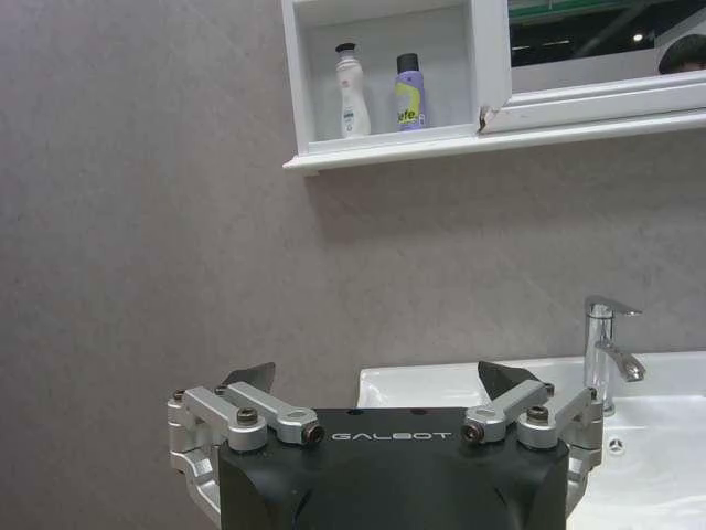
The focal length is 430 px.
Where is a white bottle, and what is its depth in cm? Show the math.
Location: (354, 113)
Opposite edges: (346, 43), (357, 136)
Apparent size = sqrt((357 - 346)^2 + (136 - 43)^2) = 94 px
True size: about 14.7 cm
Distance from the camera = focal length * true size / apparent size = 430 * 14.7 / 94 = 67.2 cm
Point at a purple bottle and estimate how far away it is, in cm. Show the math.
Location: (410, 98)
Opposite edges: (405, 54), (413, 128)
Apparent size = sqrt((413 - 405)^2 + (128 - 54)^2) = 74 px
True size: about 11.4 cm
Distance from the camera = focal length * true size / apparent size = 430 * 11.4 / 74 = 66.2 cm
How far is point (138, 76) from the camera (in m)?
0.790
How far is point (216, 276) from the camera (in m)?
0.830
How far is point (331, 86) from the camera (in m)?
0.745
